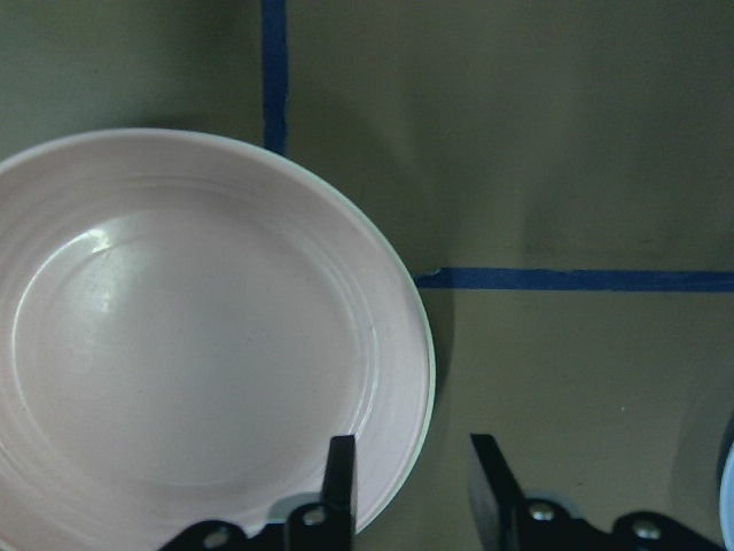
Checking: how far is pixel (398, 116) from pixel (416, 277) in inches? 2.8 inches
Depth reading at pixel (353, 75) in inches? 8.5 inches
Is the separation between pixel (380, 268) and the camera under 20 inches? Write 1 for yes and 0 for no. 1
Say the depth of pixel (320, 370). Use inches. 9.6 inches
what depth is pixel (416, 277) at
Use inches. 9.5 inches
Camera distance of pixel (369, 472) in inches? 9.7 inches
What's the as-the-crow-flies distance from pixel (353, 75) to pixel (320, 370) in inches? 5.1 inches
